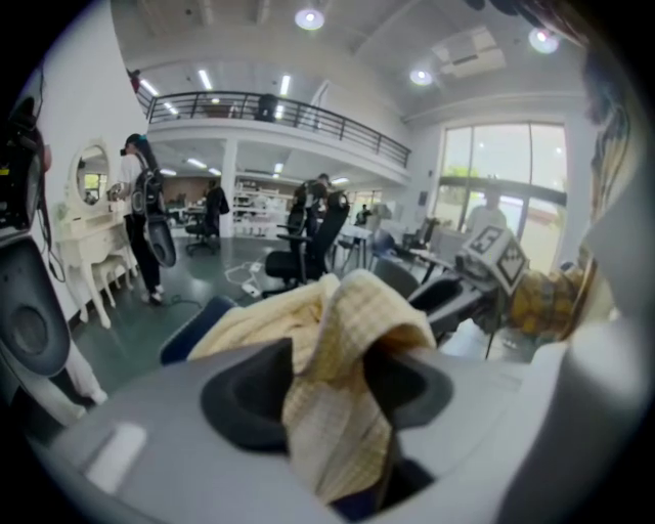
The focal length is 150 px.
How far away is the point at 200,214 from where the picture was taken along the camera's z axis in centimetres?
212.0

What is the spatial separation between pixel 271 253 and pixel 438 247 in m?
1.52

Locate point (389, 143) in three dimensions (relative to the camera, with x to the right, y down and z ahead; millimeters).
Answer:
(1841, -3665, 3855)

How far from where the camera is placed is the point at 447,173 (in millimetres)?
3394

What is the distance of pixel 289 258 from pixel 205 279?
1.15 metres

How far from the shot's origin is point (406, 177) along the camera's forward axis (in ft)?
14.04

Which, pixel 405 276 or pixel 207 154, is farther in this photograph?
pixel 207 154

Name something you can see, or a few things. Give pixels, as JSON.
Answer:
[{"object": "garment", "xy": [338, 349]}]

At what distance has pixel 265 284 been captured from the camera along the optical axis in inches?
68.47

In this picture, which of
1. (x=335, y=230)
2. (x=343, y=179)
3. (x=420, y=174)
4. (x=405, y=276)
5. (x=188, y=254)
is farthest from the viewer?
(x=343, y=179)

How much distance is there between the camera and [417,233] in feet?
13.83

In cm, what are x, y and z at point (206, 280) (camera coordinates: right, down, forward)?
(-145.2, 21.4, 152.6)

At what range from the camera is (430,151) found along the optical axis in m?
3.50

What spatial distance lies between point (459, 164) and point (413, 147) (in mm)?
1581

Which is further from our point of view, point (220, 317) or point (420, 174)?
point (420, 174)

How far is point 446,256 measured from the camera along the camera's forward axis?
110.1 centimetres

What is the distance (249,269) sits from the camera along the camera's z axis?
2002 millimetres

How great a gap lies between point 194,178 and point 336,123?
557.8 centimetres
